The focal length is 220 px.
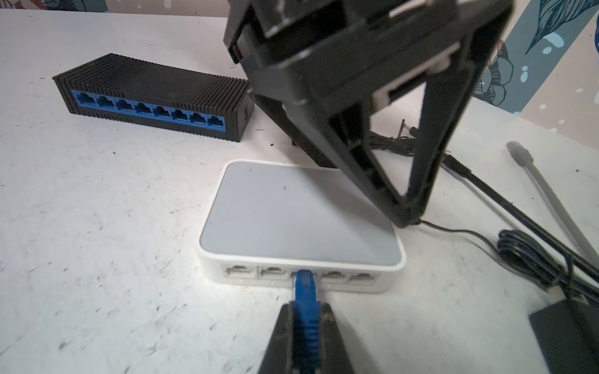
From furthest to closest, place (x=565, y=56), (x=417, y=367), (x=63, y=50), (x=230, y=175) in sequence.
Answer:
(x=565, y=56) → (x=63, y=50) → (x=230, y=175) → (x=417, y=367)

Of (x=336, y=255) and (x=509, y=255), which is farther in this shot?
(x=509, y=255)

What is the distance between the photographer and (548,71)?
36.5cm

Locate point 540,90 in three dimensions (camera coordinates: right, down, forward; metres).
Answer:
(0.420, -0.158, 0.378)

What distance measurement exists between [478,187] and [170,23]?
54.0cm

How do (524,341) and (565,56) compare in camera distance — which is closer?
(524,341)

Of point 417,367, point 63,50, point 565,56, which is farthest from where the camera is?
point 565,56

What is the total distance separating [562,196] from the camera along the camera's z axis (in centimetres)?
22.1

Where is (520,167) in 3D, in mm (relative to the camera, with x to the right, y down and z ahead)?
(255, -22, 252)

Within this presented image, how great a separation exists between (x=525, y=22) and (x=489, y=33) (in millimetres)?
501

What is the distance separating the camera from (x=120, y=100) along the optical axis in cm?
18.3

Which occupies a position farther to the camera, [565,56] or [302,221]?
[565,56]

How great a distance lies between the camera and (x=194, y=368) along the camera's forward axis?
0.092m

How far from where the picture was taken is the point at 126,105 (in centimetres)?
18.9

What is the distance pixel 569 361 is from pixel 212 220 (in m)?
0.189

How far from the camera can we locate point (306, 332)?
0.087m

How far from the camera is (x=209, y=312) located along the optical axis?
10.6cm

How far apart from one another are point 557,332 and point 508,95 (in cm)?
45.7

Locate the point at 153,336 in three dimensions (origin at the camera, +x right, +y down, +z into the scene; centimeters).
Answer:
(-6.1, 5.9, 9.7)

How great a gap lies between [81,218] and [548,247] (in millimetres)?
315

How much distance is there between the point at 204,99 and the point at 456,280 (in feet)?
0.719

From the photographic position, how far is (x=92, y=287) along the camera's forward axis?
0.349 ft

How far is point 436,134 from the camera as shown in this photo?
82 millimetres
